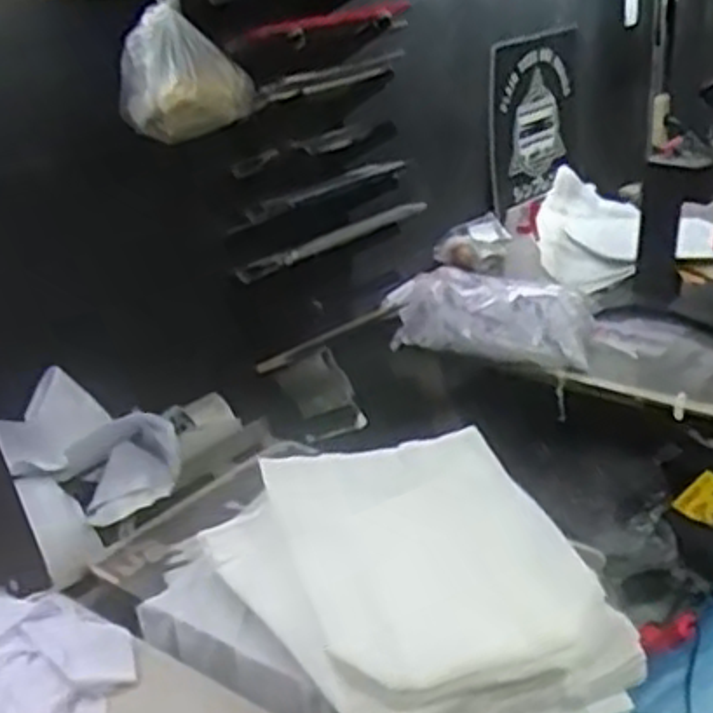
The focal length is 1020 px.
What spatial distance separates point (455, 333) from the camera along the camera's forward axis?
178.5 cm

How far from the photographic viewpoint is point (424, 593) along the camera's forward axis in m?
1.200

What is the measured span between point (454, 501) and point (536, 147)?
1311 mm

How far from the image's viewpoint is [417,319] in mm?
1805

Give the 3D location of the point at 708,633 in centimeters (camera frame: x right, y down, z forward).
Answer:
(67.5, 53.1, 195.2)

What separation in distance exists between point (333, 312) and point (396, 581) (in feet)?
2.102

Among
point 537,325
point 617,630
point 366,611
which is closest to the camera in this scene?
point 617,630

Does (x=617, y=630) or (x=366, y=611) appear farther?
(x=366, y=611)

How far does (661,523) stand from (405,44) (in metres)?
1.168

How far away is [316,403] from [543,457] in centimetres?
70.8

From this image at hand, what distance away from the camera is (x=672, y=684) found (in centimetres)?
182.0

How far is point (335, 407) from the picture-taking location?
66.09 inches

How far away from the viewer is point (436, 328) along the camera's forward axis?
1783mm

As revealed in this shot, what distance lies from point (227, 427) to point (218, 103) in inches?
20.69

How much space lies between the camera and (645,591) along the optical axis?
2359 millimetres

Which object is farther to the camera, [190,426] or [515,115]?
[515,115]

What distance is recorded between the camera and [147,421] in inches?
52.74

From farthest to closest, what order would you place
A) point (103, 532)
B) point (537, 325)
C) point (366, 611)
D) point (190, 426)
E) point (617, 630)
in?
point (537, 325) → point (190, 426) → point (103, 532) → point (366, 611) → point (617, 630)

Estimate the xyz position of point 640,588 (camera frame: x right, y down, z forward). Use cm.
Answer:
(65.8, 53.7, 236.0)

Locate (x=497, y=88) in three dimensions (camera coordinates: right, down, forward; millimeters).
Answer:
(300, -570, 2158)

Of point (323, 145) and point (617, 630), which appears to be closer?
point (617, 630)

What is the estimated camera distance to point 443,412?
2.082m

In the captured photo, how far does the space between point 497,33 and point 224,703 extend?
1476 millimetres
